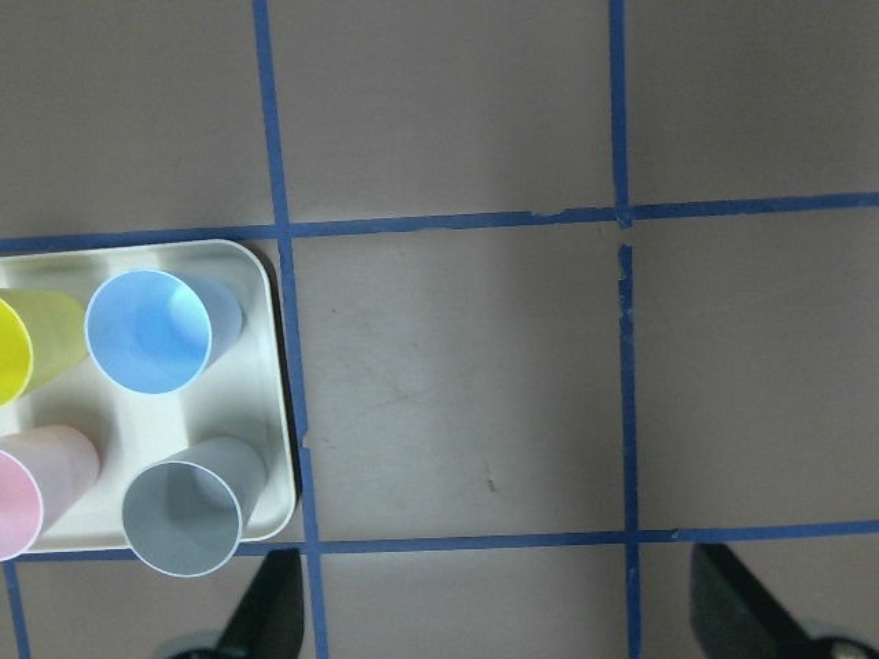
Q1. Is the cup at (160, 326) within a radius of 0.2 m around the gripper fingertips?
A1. No

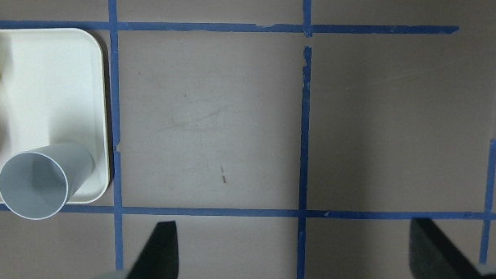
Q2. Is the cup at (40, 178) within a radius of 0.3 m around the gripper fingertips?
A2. No

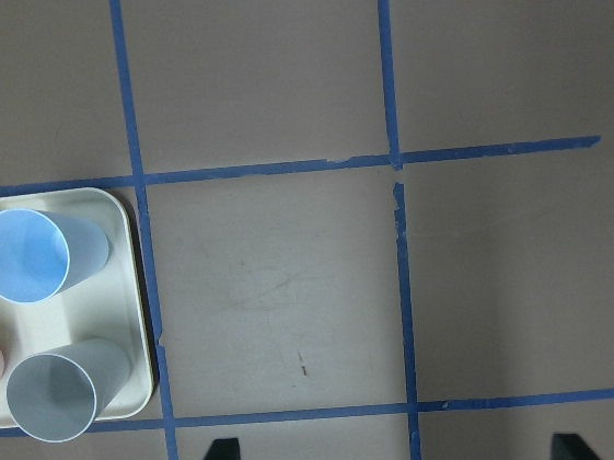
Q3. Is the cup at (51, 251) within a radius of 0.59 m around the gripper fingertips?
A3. Yes

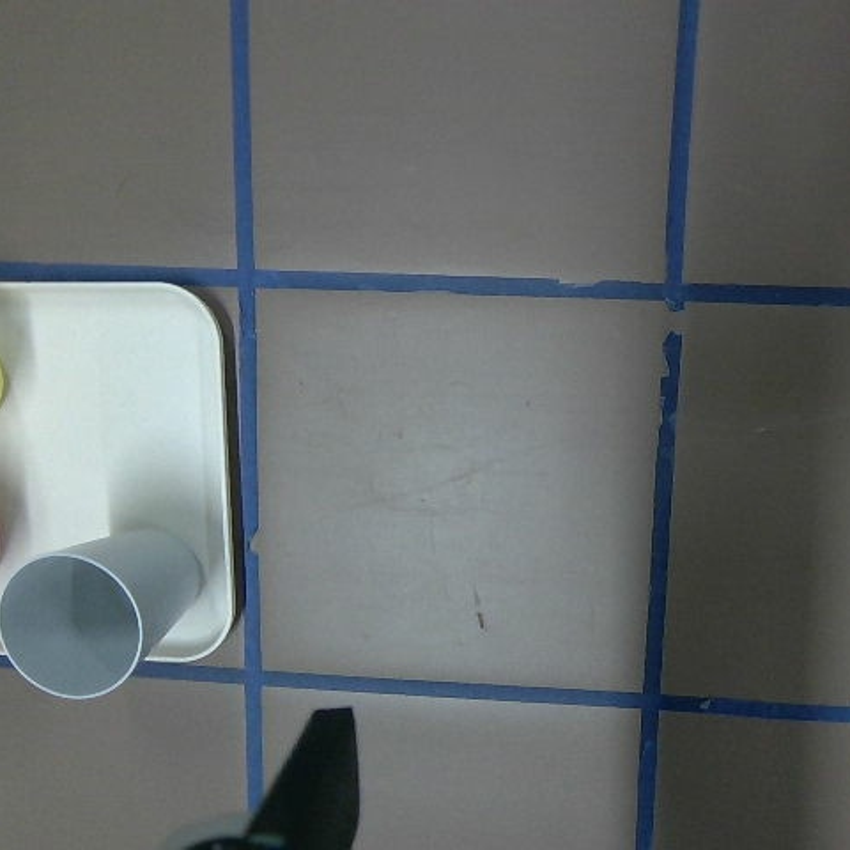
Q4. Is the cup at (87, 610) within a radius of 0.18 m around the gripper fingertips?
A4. No

